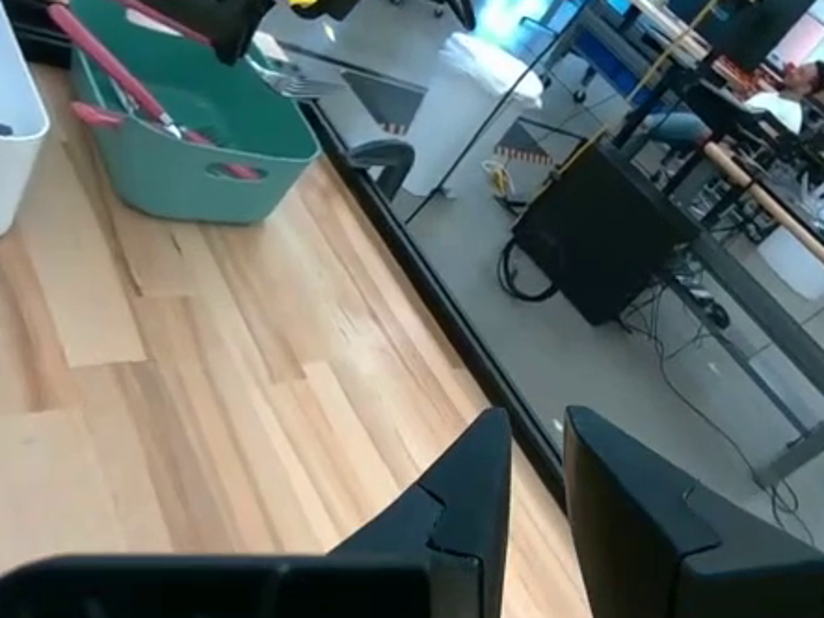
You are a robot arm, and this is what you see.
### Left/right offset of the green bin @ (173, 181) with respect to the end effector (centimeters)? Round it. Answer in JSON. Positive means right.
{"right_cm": -23}

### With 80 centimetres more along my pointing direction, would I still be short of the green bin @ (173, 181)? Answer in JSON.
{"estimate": false}

